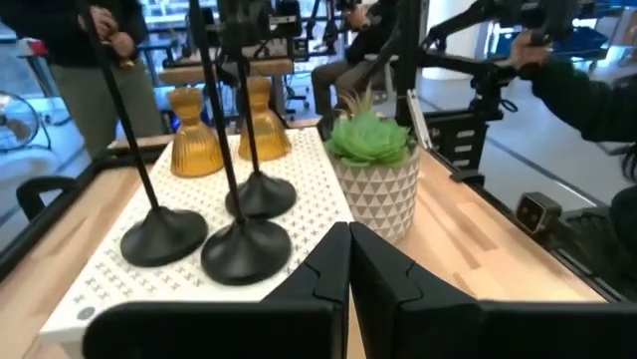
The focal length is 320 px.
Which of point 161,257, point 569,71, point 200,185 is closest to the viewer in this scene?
point 161,257

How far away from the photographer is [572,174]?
2.313 m

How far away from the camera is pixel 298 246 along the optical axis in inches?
10.49

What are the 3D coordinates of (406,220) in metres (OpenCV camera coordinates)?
(0.124, 0.053, 0.466)

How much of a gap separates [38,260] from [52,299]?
0.326 feet

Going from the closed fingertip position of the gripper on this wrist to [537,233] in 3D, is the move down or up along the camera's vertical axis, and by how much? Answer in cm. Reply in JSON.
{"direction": "down", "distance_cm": 5.2}

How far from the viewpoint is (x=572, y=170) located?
2371mm

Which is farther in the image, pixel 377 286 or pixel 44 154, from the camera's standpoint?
pixel 44 154

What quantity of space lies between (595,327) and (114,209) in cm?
68.0

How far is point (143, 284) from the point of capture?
239 millimetres

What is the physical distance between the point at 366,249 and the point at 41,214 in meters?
0.690

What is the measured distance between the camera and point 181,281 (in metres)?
0.241

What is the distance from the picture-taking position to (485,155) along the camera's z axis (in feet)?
8.708

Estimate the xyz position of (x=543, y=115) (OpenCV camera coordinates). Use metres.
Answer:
(2.364, -0.725, 3.377)

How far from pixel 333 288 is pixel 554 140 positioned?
11.488 ft

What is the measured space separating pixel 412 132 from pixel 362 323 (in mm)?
806

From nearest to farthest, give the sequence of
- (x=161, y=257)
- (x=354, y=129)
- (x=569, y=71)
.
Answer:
(x=161, y=257), (x=354, y=129), (x=569, y=71)

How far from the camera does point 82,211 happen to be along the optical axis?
57.9cm

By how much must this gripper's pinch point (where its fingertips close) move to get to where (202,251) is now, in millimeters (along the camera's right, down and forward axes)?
(-104, 35, 145)

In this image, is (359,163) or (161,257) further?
(359,163)

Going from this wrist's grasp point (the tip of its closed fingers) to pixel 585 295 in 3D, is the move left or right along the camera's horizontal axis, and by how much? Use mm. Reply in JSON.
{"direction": "right", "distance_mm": 304}

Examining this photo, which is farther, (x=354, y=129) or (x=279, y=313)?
(x=354, y=129)

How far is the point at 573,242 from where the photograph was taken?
418 millimetres

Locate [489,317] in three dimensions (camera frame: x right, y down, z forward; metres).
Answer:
(0.018, 0.015, 0.035)

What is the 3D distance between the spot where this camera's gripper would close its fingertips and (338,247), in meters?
0.027

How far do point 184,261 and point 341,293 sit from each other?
0.231 m

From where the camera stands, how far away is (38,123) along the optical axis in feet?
11.696
